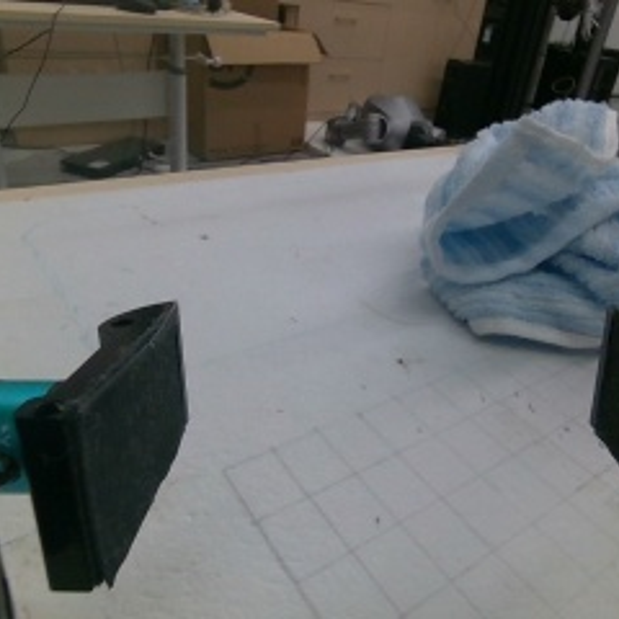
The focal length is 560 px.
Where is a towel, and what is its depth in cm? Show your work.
Pixel: (550, 238)
Endpoints: (534, 114), (578, 347)
Apparent size = √((578 - 534)² + (347 - 114)²) = 237 px
Actual size ≈ 11.3 cm
Depth = focal length × actual size / apparent size = 560 × 11.3 / 237 = 26.7 cm
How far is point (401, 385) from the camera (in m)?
0.243
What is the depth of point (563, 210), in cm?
26.9
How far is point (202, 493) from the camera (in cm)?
18.2
